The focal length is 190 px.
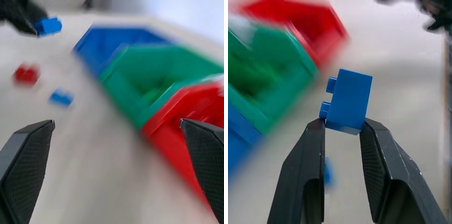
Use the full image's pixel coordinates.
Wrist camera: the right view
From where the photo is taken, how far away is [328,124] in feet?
0.317

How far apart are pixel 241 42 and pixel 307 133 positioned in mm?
255

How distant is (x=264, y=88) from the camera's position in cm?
24.7

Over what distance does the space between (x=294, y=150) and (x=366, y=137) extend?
3.4 cm

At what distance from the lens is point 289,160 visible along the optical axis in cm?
6.5

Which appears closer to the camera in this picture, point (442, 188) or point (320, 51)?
point (442, 188)

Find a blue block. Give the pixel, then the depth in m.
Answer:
(348,99), 0.097 m

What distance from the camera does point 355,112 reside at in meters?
0.095

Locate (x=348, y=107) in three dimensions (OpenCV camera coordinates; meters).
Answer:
(0.004, -0.002, 0.095)

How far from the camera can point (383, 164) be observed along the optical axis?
2.50 inches

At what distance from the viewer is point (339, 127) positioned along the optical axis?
0.096 meters

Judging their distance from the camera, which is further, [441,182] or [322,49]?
[322,49]

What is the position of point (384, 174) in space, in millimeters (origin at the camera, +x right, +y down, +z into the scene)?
(15, 21, 61)

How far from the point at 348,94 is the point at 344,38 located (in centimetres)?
26.2

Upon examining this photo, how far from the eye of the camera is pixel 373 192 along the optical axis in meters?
0.068

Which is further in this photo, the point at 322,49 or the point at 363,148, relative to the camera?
the point at 322,49

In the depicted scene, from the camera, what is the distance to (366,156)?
81 mm

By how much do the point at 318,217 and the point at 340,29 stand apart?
1.010ft
